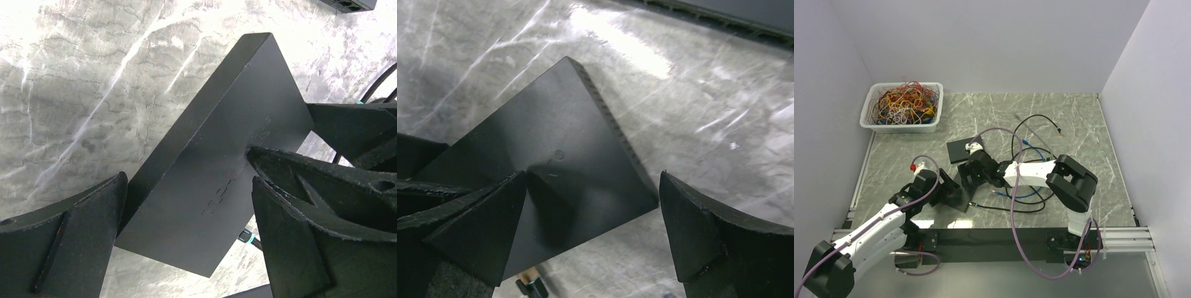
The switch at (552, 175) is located 2.3 cm from the end effector's fingertips.
